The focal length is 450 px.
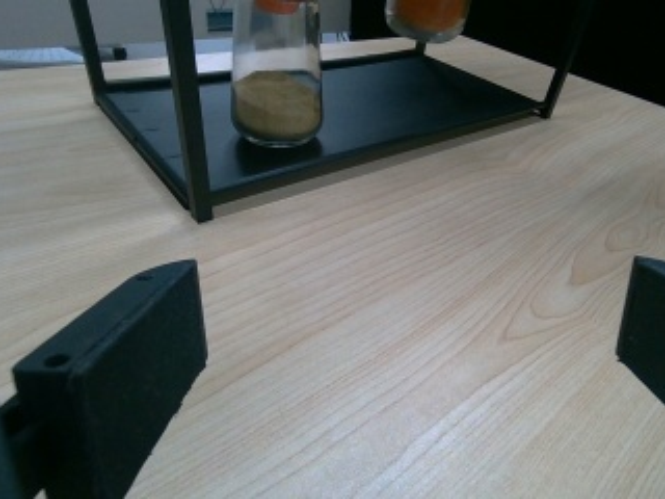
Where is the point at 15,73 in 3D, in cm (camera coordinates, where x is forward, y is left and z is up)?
(49.3, 33.0, 18.4)

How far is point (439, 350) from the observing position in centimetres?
24.1

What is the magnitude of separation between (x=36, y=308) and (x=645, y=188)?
1.604 feet

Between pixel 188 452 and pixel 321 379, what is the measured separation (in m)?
0.066

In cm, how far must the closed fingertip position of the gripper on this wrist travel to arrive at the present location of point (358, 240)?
20.1

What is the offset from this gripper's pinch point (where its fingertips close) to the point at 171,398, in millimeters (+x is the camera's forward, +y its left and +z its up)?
(-30, 46, -19)

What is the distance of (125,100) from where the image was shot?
0.431m

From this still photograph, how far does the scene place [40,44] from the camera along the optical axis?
1380mm

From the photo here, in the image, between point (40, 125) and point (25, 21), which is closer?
point (40, 125)

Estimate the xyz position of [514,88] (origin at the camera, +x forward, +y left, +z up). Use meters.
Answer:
(0.610, -0.253, 0.224)

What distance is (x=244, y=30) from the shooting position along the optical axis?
33.4cm

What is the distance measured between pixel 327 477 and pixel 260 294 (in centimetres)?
11.3

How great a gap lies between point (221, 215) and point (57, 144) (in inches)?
6.69

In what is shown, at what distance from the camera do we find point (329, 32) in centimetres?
182.2

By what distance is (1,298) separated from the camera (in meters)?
0.250

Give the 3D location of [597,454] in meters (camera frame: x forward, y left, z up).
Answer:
(0.198, -0.122, -0.094)

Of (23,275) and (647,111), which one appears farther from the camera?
(647,111)

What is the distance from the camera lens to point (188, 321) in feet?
0.289

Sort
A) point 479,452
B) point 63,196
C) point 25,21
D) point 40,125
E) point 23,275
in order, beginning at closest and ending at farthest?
1. point 479,452
2. point 23,275
3. point 63,196
4. point 40,125
5. point 25,21

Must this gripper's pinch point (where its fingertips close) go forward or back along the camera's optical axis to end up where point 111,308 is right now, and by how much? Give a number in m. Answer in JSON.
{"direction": "back", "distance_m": 0.038}

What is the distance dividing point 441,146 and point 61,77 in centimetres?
40.5

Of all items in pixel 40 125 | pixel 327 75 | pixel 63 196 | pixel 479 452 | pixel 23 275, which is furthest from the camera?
pixel 327 75

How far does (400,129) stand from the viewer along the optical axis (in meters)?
0.434

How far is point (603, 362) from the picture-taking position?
0.240 metres

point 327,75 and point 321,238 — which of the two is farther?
point 327,75

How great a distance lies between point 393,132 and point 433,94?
133mm

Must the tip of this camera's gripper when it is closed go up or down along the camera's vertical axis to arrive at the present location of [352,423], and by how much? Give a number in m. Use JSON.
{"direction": "down", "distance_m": 0.071}
